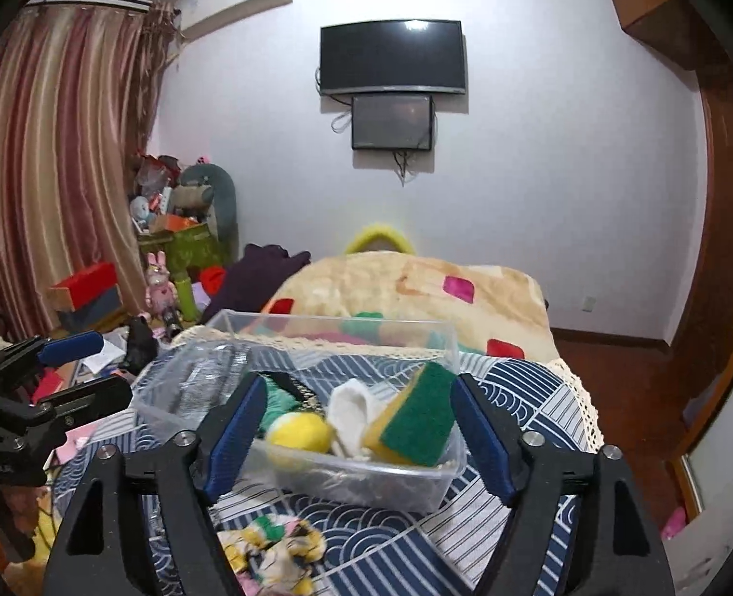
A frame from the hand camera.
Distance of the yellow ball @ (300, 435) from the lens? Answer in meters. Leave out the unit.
0.18

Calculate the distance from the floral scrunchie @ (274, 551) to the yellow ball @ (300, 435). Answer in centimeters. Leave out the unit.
9

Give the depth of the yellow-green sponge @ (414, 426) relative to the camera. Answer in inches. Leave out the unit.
6

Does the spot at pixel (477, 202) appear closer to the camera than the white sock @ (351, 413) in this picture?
No.

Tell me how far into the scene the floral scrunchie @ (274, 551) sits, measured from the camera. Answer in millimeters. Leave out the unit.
132

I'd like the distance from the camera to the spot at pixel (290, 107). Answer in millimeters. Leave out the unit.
1364

